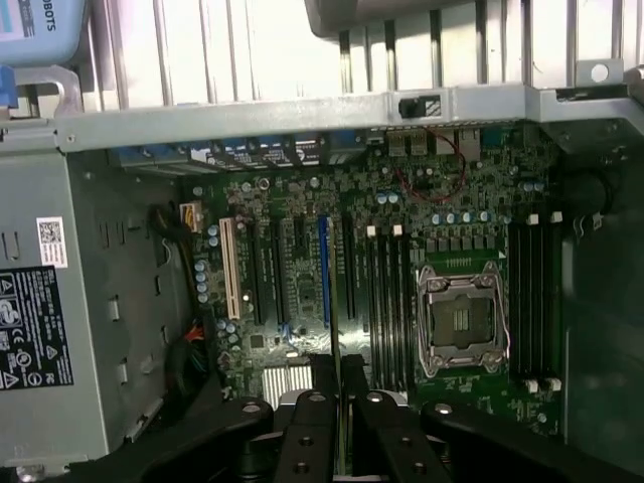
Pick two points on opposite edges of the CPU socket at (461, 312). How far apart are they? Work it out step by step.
Actual size ~ 8.3 cm
Edges: (459, 276), (465, 365)
Size in the image = sqrt((465 - 459)**2 + (365 - 276)**2) = 89 px
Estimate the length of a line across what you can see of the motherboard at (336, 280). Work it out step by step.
Actual size ~ 32.0 cm
Edges: (195, 282), (559, 279)
Size in the image = sqrt((559 - 195)**2 + (282 - 279)**2) = 364 px
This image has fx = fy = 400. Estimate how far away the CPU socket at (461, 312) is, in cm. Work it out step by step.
Distance from the camera = focal length * actual size / size in the image = 400 * 8.3 / 89 = 37.3 cm
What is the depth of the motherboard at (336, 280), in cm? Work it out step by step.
Distance from the camera = focal length * actual size / size in the image = 400 * 32.0 / 364 = 35.2 cm
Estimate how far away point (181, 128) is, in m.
0.19
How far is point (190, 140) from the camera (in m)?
0.19
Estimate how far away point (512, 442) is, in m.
0.09
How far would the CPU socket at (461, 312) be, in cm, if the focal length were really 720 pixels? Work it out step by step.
Distance from the camera = focal length * actual size / size in the image = 720 * 8.3 / 89 = 67.1 cm
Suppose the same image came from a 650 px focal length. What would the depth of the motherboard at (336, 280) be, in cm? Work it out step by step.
Distance from the camera = focal length * actual size / size in the image = 650 * 32.0 / 364 = 57.1 cm
